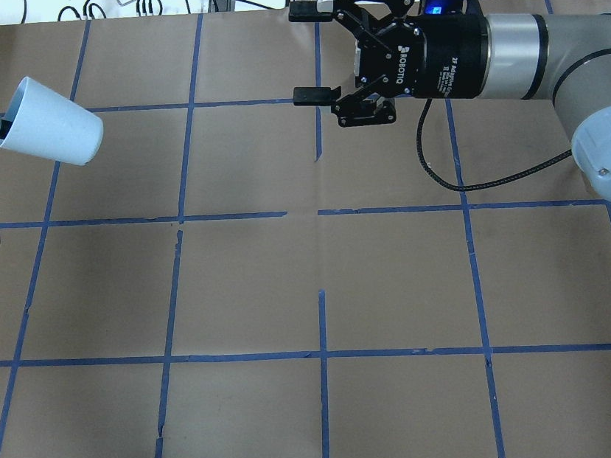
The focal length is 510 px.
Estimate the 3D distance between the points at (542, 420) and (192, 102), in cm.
79.8
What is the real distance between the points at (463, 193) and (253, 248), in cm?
37.2
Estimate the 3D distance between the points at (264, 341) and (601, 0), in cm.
94.6
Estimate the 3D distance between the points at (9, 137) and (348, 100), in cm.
33.3
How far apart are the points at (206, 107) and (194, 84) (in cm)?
6.2
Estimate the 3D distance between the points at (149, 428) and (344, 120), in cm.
53.7
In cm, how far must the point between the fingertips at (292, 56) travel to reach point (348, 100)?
6.9
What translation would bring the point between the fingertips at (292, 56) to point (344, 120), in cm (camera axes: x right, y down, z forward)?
5.2, 5.2, 4.3
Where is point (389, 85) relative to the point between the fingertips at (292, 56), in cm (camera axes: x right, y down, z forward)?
9.3, 2.5, 1.0
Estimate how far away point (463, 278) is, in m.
0.824
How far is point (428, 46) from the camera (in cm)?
44.1
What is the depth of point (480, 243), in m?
0.843
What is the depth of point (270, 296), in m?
0.827
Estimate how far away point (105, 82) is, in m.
1.034
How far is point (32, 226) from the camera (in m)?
0.904
